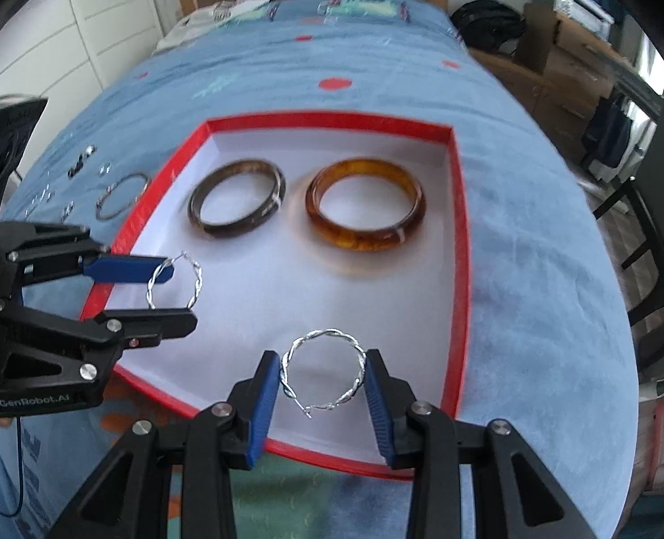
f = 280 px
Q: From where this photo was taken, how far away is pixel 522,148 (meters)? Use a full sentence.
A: From where the picture was taken, pixel 522,148 is about 0.227 m away.
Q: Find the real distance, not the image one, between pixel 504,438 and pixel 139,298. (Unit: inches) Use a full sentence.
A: The estimated distance from pixel 139,298 to pixel 504,438 is 8.1 in.
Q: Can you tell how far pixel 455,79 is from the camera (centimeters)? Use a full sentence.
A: Seen from the camera, pixel 455,79 lies at a depth of 34.1 cm.
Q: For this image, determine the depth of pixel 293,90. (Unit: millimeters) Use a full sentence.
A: The range from the camera to pixel 293,90 is 295 mm.
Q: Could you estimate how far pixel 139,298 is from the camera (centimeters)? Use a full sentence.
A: The camera sees pixel 139,298 at a depth of 15.1 cm.
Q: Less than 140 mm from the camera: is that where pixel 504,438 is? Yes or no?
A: Yes
